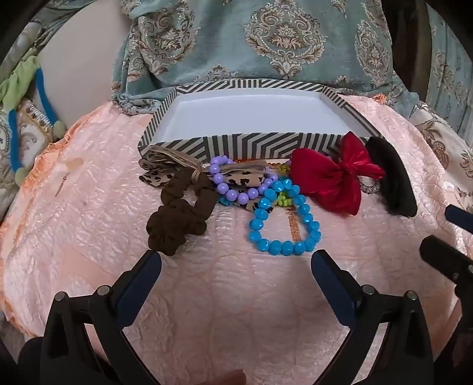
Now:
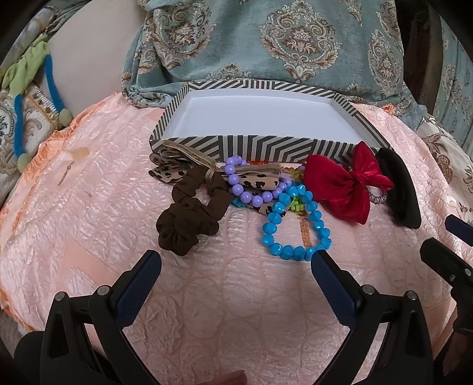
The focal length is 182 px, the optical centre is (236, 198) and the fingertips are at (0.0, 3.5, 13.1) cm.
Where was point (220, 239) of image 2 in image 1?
[208, 238]
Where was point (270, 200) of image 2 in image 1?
[255, 196]
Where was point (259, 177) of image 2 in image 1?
[243, 174]
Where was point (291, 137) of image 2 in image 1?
[276, 133]
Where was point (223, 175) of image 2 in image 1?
[208, 175]
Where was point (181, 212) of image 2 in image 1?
[169, 213]
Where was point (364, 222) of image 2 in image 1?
[356, 213]
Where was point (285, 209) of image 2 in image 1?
[271, 204]
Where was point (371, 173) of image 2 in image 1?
[361, 163]
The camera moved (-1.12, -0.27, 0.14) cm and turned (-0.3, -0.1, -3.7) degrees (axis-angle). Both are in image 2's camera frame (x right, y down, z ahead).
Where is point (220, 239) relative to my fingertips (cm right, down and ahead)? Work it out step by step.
Same point in image 1: (208, 238)
Lens distortion: small
Without the rotation = (208, 238) rotated by (0.3, 0.1, 3.7) degrees = (206, 235)
Shift in x = 206 - 220 = -14 px
Pixels from centre = 206 - 236 = -30 px
Depth = (focal length * move right - pixels from centre * move ahead) / shift = (182 * (-1.12) - (-30) * 0.14) / (-14) = (-203.84 - (-4.2)) / (-14) = -199.64 / (-14) = 14.3 cm
Right of the camera = (x - centre x) * depth / focal length = (220 - 236) * 14.3 / 182 = -1.3 cm
Down from the camera = (y - centre y) * depth / focal length = (239 - 198) * 14.3 / 182 = 3.2 cm
Offset = (right, down, depth) - fingertips = (-1.3, 3.2, 14.3) - (0.0, 3.5, 13.1) = (-1.3, -0.3, 1.2) cm
If I closed now, would that point be between the fingertips? maybe
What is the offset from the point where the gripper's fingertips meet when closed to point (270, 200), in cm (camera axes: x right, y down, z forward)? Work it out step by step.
Same point in image 1: (255, 196)
Lens distortion: small
Without the rotation = (255, 196) rotated by (0.3, 0.1, 3.7) degrees = (255, 196)
Shift in x = 255 - 270 = -15 px
Pixels from centre = 255 - 236 = 19 px
Depth = (focal length * move right - pixels from centre * move ahead) / shift = (182 * (-1.12) - 19 * 0.14) / (-15) = (-203.84 - 2.66) / (-15) = -206.5 / (-15) = 13.8 cm
Right of the camera = (x - centre x) * depth / focal length = (270 - 236) * 13.8 / 182 = 2.6 cm
Down from the camera = (y - centre y) * depth / focal length = (200 - 198) * 13.8 / 182 = 0.2 cm
Offset = (right, down, depth) - fingertips = (2.6, 0.2, 13.8) - (0.0, 3.5, 13.1) = (2.6, -3.3, 0.7) cm
If I closed now, would that point be between the fingertips? no
